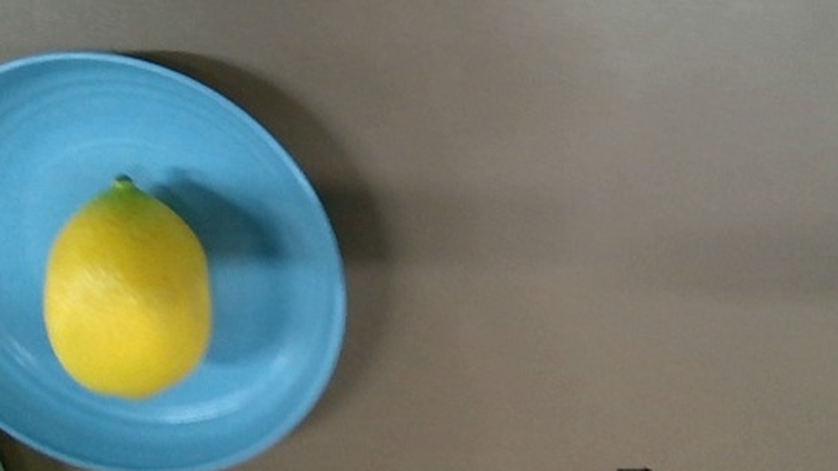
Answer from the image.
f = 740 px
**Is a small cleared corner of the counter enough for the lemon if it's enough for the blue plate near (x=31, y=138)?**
yes

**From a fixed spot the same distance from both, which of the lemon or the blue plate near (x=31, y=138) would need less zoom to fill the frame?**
the blue plate

